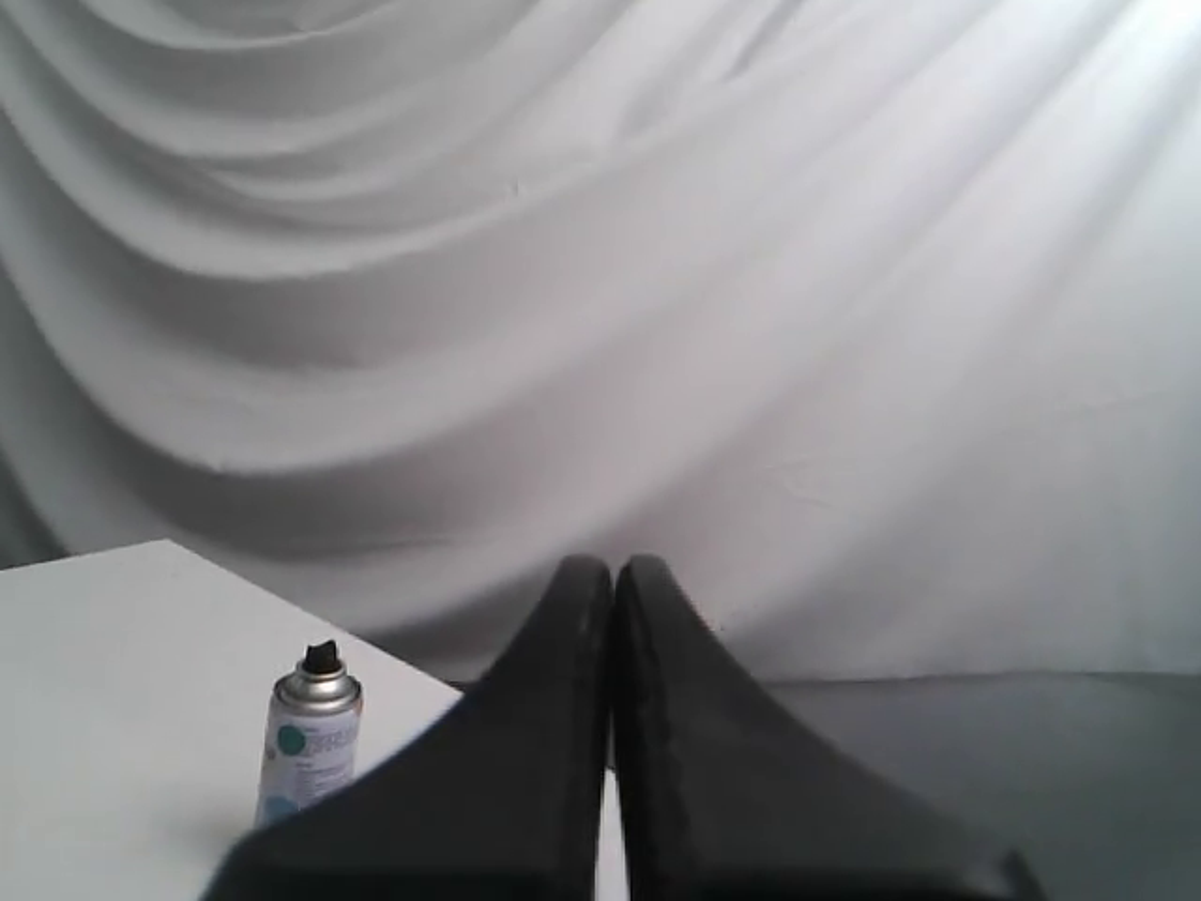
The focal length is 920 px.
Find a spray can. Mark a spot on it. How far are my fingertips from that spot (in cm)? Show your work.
Where the fingertips would meet: pixel (611, 673), depth ≈ 12.0 cm
Spray can: pixel (314, 712), depth ≈ 58.1 cm
Forward = object depth − fingertip depth = 58.1 − 12.0 = 46.1 cm
Right of the fingertips ≈ -17.9 cm
Down from the fingertips ≈ 15.2 cm
Straight-line distance = √(forward² + right² + down²) = √(46.1² + (-17.9)² + 15.2²) = 51.7 cm
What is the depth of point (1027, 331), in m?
0.818
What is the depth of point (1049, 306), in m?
0.809
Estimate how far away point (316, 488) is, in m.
1.249
